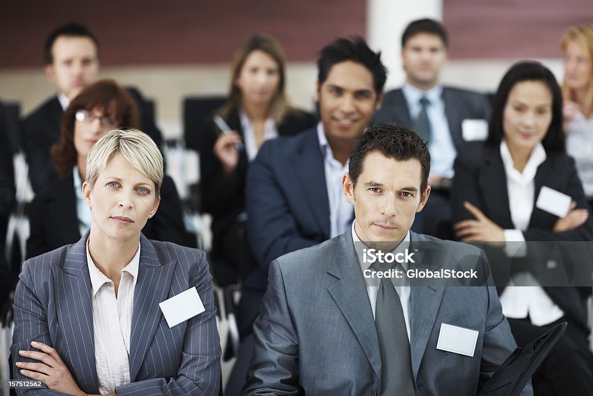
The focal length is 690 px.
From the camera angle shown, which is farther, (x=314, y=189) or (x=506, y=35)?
(x=506, y=35)

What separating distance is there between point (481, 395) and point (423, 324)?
25 cm

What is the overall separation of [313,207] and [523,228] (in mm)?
887

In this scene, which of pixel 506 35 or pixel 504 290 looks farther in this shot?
pixel 506 35

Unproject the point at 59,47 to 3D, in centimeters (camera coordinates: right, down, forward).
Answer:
(-130, -83, 382)

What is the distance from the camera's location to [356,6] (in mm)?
8133

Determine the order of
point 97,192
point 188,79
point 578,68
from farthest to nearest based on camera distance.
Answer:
1. point 188,79
2. point 578,68
3. point 97,192

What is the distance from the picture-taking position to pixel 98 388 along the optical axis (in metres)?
1.99

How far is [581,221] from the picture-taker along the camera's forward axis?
9.30 ft

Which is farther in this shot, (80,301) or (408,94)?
(408,94)

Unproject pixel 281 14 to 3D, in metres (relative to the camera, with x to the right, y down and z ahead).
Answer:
(-0.18, -2.15, 8.14)

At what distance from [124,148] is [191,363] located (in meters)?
0.65

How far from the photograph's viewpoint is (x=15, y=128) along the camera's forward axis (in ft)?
14.2

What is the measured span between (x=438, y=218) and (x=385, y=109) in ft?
3.85

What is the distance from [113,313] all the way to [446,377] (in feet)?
3.23

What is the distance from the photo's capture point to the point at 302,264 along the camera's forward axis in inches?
81.3

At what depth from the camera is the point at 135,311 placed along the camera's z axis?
200 cm

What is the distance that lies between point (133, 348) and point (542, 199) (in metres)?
1.78

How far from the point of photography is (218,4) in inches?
319

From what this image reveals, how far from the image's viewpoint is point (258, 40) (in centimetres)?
413

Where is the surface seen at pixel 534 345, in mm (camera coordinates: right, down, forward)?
(643, 399, 1870)

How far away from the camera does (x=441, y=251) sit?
2117 millimetres

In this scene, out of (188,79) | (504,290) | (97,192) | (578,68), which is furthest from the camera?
(188,79)
